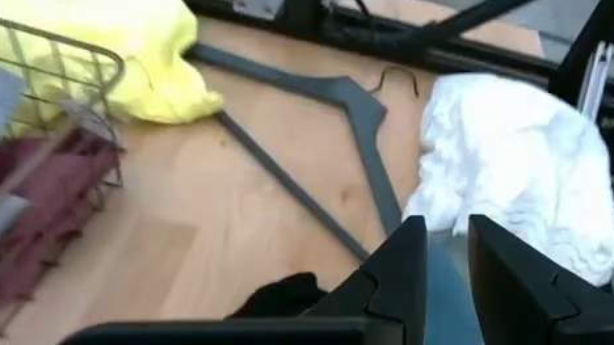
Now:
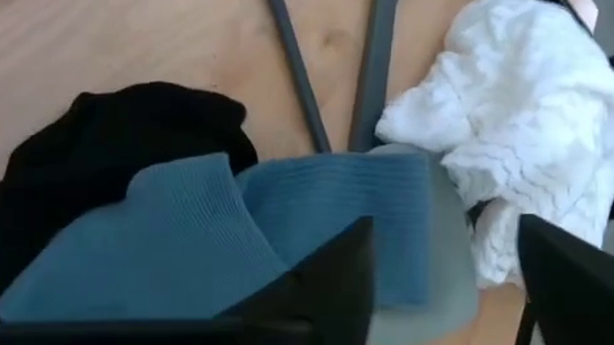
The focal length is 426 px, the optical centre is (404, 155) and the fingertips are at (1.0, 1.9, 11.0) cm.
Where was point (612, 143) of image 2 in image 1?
[569, 147]
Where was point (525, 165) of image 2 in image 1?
[502, 206]
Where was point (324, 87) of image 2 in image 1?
[358, 228]
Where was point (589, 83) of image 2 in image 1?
[519, 124]
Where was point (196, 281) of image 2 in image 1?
out of view
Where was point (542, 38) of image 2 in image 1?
[470, 112]
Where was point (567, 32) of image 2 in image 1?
[490, 91]
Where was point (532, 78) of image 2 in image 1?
[473, 147]
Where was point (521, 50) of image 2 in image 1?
[463, 129]
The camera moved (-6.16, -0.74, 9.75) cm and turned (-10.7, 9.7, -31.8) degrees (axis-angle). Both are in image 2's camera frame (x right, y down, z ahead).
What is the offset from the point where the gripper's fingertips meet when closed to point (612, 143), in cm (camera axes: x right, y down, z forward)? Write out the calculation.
Same point in image 1: (569, 147)
Lens distortion: small
With the camera's turn undone = (569, 147) rotated by (10.7, -9.7, 31.8) degrees = (496, 138)
Disparity in x = 496 - 612 = -116 px
Pixels from centre = 496 - 404 = 92 px
Depth = (focal length * move right - pixels from centre * move ahead) / disparity = (426 * (-6.16) - 92 * 9.75) / (-116) = (-2624.16 - 897) / (-116) = -3521.16 / (-116) = 30.4 cm
Right of the camera = (x - centre x) * depth / focal length = (612 - 404) * 30.4 / 426 = 14.8 cm
Down from the camera = (y - centre y) * depth / focal length = (143 - 155) * 30.4 / 426 = -0.9 cm
Offset = (right, down, depth) - fingertips = (14.8, -0.9, 30.4) - (1.0, 1.9, 11.0) = (13.8, -2.8, 19.4) cm
Between the fingers? no
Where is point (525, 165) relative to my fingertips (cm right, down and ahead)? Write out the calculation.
Same point in image 1: (502, 206)
Lens distortion: small
With the camera's turn undone = (502, 206) rotated by (10.7, -9.7, 31.8) degrees = (412, 153)
Disparity in x = 412 - 525 = -113 px
Pixels from centre = 412 - 404 = 8 px
Depth = (focal length * move right - pixels from centre * move ahead) / disparity = (426 * (-6.16) - 8 * 9.75) / (-113) = (-2624.16 - 78) / (-113) = -2702.16 / (-113) = 23.9 cm
Right of the camera = (x - centre x) * depth / focal length = (525 - 404) * 23.9 / 426 = 6.8 cm
Down from the camera = (y - centre y) * depth / focal length = (165 - 155) * 23.9 / 426 = 0.6 cm
Offset = (right, down, depth) - fingertips = (6.8, 0.6, 23.9) - (1.0, 1.9, 11.0) = (5.8, -1.3, 12.9) cm
Between the fingers? no
